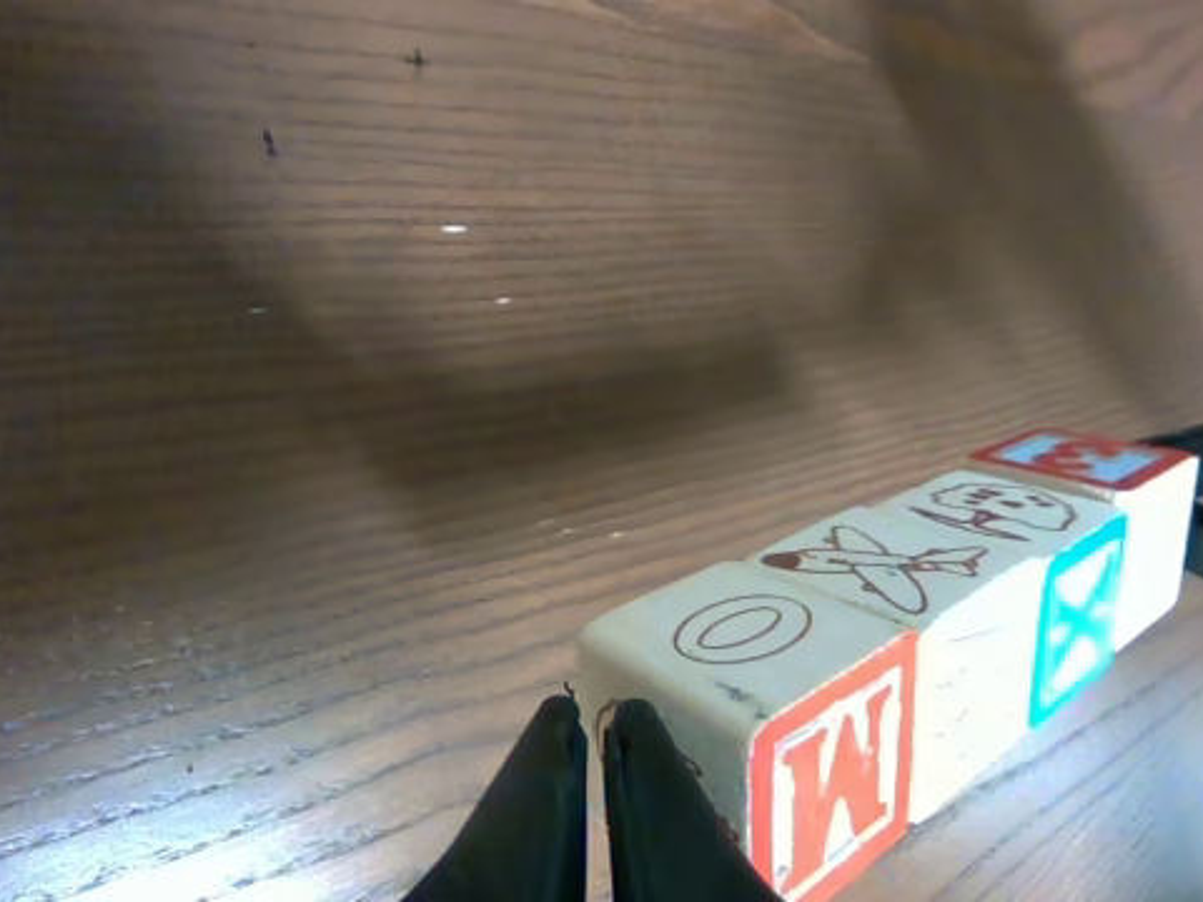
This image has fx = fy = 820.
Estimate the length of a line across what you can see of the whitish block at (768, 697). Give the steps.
True span ≈ 4.3 cm
Edges: (648, 597), (905, 813)
Apparent span = √((905 − 648)² + (813 − 597)²) = 336 px
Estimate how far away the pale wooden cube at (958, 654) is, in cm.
12.1
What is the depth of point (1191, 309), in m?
0.41
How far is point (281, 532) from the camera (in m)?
0.15
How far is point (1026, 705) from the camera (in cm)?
12.3
